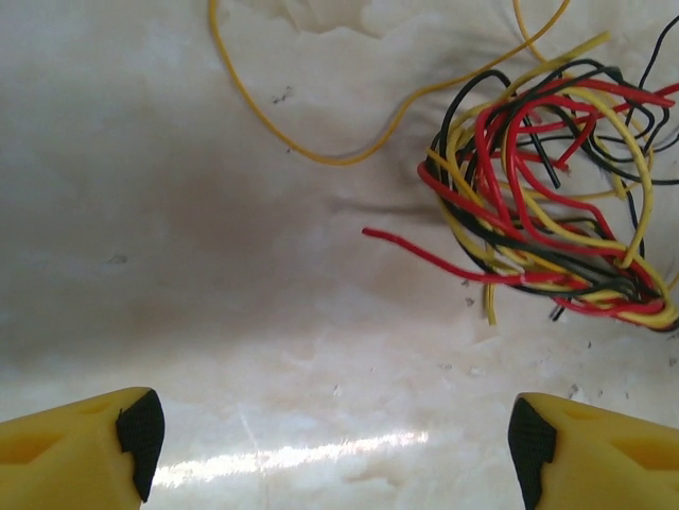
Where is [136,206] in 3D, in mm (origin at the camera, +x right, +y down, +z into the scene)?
(-68, -18, 144)

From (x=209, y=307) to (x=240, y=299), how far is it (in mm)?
11

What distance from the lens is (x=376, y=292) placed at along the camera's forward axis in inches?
6.76

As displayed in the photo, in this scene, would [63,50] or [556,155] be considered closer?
[63,50]

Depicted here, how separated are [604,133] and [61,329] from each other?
256 millimetres

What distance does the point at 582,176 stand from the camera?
0.207m

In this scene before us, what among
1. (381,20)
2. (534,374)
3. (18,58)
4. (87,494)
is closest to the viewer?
(87,494)

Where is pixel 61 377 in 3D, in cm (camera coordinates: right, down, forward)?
(-9.0, 3.9, 13.6)

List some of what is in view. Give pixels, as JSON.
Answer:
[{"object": "single yellow wire", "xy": [319, 158]}, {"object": "cables", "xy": [605, 285]}]

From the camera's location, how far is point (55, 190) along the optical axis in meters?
0.136

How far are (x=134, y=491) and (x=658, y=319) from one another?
181 millimetres

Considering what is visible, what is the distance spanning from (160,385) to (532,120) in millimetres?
192

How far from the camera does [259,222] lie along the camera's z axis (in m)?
0.157

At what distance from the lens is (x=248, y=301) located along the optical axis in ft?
0.511

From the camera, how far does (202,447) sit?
0.150m

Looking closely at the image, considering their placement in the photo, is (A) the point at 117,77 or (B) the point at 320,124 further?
(B) the point at 320,124

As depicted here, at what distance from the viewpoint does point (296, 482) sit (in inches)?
6.34

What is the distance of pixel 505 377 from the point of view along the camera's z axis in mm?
192
